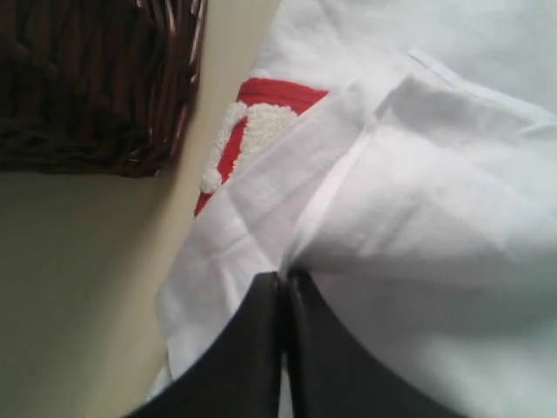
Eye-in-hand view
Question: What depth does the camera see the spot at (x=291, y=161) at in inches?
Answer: Roughly 6.6 inches from the viewpoint.

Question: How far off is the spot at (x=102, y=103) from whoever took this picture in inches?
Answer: 7.3 inches.

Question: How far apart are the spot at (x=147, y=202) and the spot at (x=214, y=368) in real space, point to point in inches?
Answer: Best guess: 7.5 inches.

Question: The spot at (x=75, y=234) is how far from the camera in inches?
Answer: Close to 10.3 inches.

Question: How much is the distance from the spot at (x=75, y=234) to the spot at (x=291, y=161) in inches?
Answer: About 6.4 inches, straight-line.

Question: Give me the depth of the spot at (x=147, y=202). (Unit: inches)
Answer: About 9.8 inches from the camera.

